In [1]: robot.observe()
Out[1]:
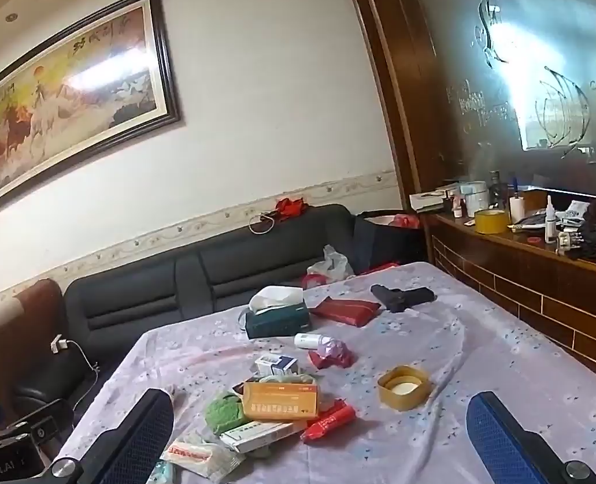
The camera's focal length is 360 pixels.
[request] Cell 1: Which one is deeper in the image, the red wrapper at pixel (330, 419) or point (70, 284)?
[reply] Point (70, 284)
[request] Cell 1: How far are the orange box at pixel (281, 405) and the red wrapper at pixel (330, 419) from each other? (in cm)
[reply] Approx. 7.2 cm
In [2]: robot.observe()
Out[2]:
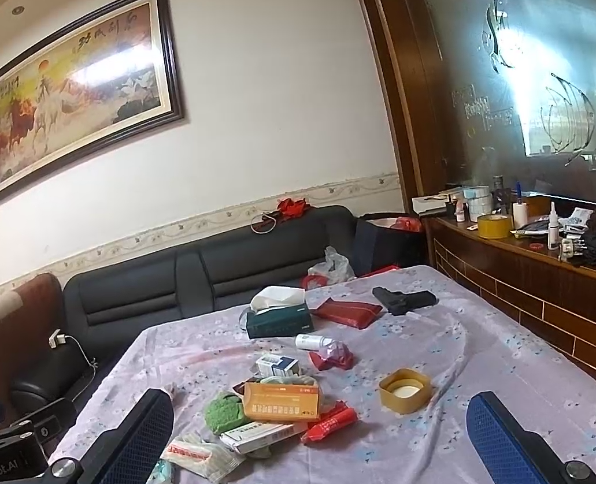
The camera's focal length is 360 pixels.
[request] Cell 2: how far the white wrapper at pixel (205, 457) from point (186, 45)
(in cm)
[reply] Approx. 218.6 cm
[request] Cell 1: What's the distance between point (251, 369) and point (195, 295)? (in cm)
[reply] Approx. 126.0 cm
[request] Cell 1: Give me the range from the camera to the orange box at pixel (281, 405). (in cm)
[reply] Approx. 44.4 cm
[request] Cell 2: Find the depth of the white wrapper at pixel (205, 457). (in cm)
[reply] Approx. 38.8 cm
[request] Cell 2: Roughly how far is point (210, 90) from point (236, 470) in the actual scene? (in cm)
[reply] Approx. 200.4 cm
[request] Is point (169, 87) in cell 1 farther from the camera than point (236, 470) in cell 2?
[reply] Yep
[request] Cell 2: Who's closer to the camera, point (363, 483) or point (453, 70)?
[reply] Point (363, 483)
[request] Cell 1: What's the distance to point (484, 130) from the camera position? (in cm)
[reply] Approx. 109.7 cm
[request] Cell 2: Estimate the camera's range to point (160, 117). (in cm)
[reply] Approx. 192.8 cm
